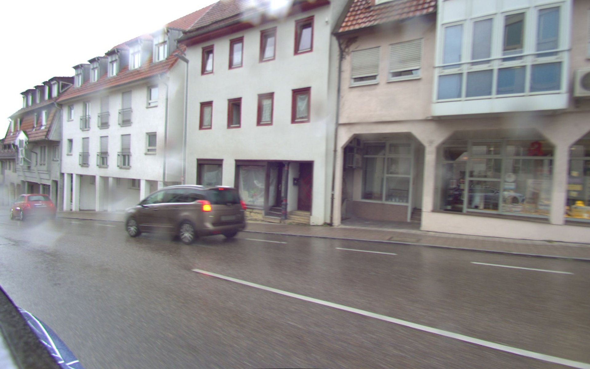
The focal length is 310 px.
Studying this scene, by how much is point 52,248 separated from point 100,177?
16921 millimetres

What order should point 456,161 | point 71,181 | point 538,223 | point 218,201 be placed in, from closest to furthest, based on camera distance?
point 218,201
point 538,223
point 456,161
point 71,181

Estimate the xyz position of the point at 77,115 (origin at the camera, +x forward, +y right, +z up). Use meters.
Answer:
(24.81, -17.20, 5.31)

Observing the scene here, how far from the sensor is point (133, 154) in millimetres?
19672

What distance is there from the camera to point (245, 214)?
315 inches

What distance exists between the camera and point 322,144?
11.9 m

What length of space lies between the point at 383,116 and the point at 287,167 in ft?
14.2

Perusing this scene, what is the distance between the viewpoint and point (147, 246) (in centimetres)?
1881

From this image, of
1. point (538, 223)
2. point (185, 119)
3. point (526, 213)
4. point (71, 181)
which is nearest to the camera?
point (538, 223)

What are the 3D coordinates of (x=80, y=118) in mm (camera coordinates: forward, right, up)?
(24540, -16775, 5065)

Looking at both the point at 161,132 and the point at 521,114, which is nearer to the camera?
the point at 521,114

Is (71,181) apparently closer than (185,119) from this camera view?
No

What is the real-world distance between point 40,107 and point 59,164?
339 inches

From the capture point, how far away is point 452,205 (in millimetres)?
13713

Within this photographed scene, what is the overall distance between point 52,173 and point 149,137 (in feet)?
53.8

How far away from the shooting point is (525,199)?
1232 cm

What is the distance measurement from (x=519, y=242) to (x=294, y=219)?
755cm

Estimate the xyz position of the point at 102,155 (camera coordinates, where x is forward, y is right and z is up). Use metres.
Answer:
(22.15, -13.57, 1.95)

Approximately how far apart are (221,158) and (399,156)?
8140 mm

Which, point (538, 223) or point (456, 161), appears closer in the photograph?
point (538, 223)

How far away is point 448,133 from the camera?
957cm

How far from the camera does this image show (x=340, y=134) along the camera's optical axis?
37.6 ft

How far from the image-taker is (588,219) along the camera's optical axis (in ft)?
30.9
